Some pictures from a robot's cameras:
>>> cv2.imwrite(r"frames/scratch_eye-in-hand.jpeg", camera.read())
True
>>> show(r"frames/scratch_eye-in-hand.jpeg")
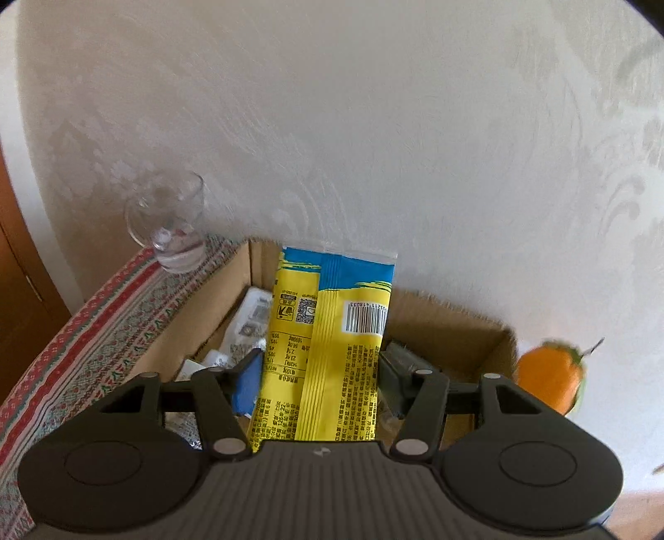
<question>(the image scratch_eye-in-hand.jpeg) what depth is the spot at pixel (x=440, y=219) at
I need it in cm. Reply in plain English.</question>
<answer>The camera is 25.7 centimeters from the spot at pixel (x=440, y=219).</answer>
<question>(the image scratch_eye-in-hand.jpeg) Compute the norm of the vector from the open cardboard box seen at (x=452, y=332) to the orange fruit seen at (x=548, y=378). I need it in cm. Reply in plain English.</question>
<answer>11.0 centimeters or so.</answer>
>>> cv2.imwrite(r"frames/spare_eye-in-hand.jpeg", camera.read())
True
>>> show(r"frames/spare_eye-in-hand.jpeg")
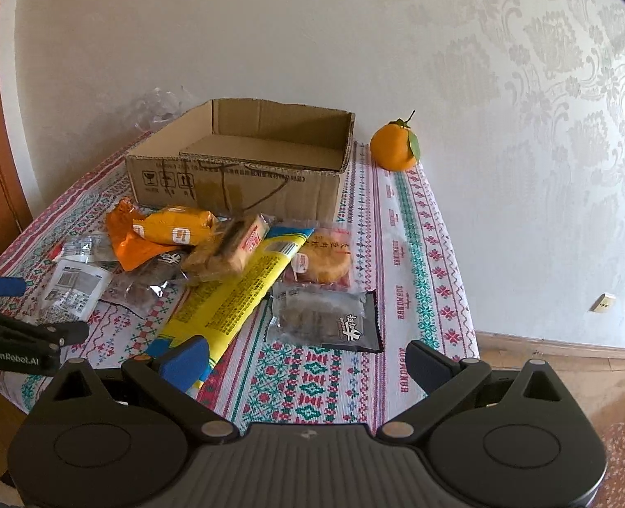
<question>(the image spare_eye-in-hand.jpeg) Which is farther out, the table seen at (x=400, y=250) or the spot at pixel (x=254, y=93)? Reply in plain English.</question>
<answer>Farther: the spot at pixel (x=254, y=93)</answer>
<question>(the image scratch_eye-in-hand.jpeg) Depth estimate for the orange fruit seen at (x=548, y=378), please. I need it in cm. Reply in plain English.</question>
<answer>21.8 centimeters.</answer>
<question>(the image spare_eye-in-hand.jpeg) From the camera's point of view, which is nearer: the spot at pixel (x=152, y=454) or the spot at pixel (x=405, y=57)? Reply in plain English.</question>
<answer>The spot at pixel (x=152, y=454) is closer to the camera.</answer>
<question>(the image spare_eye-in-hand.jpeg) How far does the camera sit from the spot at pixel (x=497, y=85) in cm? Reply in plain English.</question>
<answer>Its depth is about 43.0 centimeters.</answer>
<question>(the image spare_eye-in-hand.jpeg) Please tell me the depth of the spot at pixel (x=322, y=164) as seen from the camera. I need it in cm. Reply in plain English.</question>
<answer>The depth is 42.8 centimeters.</answer>
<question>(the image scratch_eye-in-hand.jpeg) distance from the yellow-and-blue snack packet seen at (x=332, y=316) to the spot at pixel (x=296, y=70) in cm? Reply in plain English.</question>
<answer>Roughly 20.9 centimeters in a straight line.</answer>
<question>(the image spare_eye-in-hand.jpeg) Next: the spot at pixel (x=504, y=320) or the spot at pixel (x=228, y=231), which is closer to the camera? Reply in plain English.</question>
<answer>It's the spot at pixel (x=228, y=231).</answer>
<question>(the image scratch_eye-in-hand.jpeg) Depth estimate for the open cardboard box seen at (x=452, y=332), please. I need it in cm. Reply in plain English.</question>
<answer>About 24.7 centimeters.</answer>
